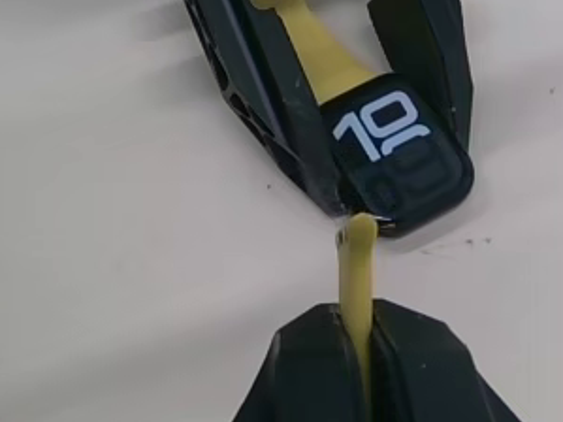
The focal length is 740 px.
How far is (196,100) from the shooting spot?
0.682 feet

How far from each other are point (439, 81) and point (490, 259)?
0.046 m

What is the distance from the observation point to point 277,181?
193mm

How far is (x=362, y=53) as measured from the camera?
210mm

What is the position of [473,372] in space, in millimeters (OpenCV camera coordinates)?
(19, 16, 74)

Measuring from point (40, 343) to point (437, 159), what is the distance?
108mm

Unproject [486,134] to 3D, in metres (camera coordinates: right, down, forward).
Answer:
(0.055, -0.020, 0.199)

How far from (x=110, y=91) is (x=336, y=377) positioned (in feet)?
0.520

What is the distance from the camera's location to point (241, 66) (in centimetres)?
17.3

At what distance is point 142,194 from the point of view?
0.641ft

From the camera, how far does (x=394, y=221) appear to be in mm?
179

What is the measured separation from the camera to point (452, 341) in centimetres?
7.9

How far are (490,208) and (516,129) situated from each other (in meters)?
0.026

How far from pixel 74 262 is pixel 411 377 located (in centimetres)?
13.4

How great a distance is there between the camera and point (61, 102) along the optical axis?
0.698 feet

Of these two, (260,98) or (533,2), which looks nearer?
(260,98)

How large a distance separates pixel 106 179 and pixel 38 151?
2.3cm

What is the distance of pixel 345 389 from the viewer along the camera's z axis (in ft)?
0.234

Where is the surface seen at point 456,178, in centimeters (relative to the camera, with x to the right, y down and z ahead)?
(4.3, -0.8, 18.4)
